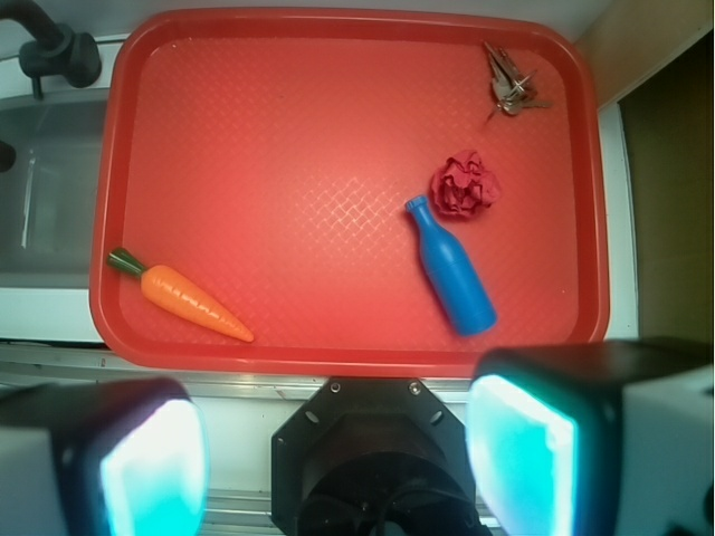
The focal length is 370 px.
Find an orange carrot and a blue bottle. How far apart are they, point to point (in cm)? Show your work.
Orange carrot: at (184, 299), depth: about 28.4 cm
Blue bottle: at (453, 269), depth: about 27.9 cm
Gap in the image plane: about 20.7 cm
Depth gap = 28.4 - 27.9 = 0.5 cm
Straight-line distance = sqrt(gap in the image plane^2 + depth gap^2) = sqrt(20.7^2 + 0.5^2) = 20.7 cm
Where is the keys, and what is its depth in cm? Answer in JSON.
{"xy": [511, 82], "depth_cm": 31.1}
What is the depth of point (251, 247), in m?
0.303
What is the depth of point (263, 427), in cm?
29.3
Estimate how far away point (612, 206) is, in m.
0.312
